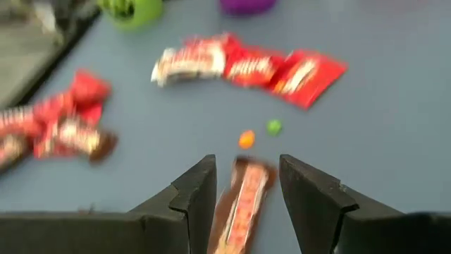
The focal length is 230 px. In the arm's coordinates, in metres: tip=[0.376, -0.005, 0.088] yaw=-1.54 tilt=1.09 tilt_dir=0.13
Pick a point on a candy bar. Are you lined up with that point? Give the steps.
Candy bar: pixel (242, 204)
Going straight down, the gripper lands at: (261, 232)
Error right in the image ~ -0.012 m
Error up in the image ~ 0.013 m
Image right, in the arm's axes = (cos(yaw), sin(yaw)) = (cos(-1.54), sin(-1.54)) = (0.031, -1.000)
Image up, in the arm's axes = (-sin(yaw), cos(yaw)) = (1.000, 0.031)
Move = error right * image right + error up * image up = -0.012 * (0.031, -1.000) + 0.013 * (1.000, 0.031) = (0.013, 0.012) m
Goal = tip + move = (0.376, -0.005) + (0.013, 0.012) = (0.389, 0.007) m
Length of the move = sqrt(0.013**2 + 0.012**2) = 0.018 m
Lined up (within 0.02 m)? 0.018 < 0.02, so yes
